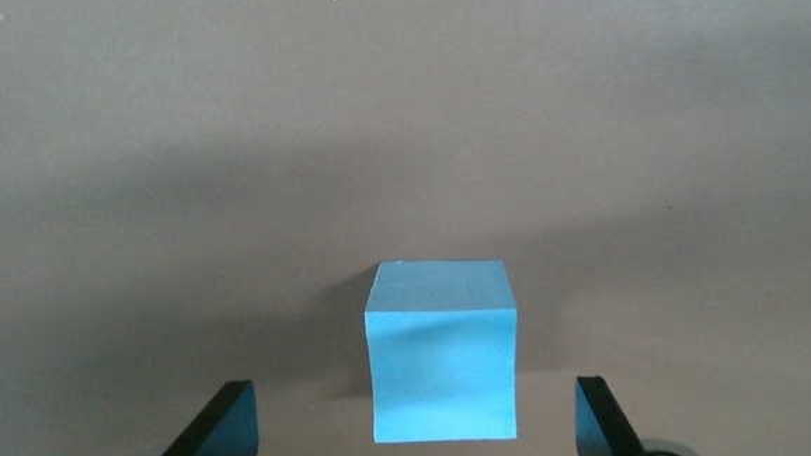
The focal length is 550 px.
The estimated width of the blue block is 57 mm.
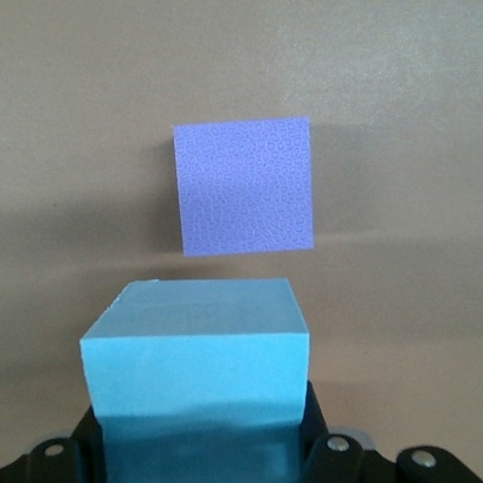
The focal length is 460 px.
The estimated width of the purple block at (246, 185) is 59 mm.
